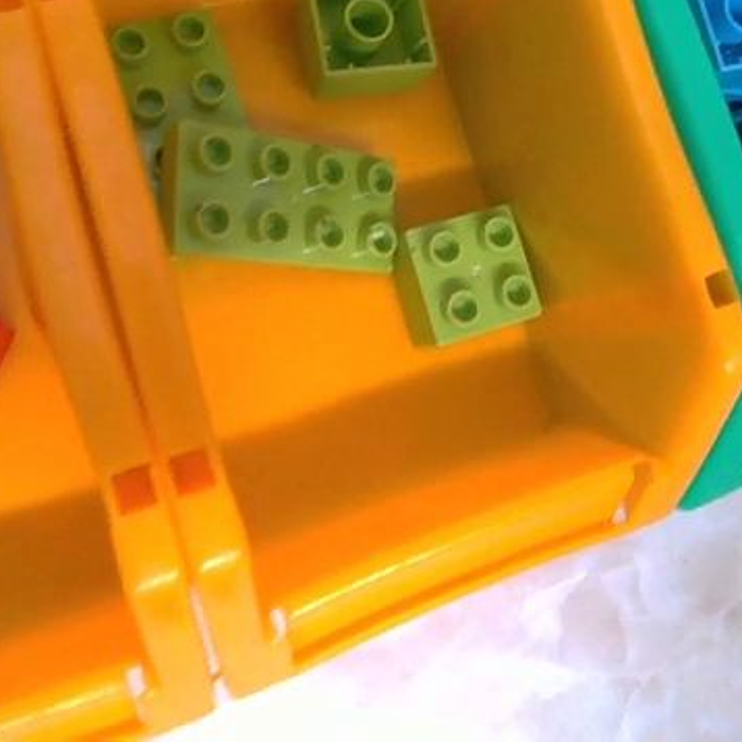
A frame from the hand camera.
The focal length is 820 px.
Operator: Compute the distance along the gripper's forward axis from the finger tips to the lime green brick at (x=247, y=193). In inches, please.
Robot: 4.6 inches
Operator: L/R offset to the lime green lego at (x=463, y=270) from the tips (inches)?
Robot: Right: 1.1 inches
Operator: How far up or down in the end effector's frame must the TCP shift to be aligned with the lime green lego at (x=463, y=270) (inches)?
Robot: Down: 1.1 inches
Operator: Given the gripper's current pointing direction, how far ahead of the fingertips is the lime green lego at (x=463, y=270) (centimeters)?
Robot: 12.2 centimeters
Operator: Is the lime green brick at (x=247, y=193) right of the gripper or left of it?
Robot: Left
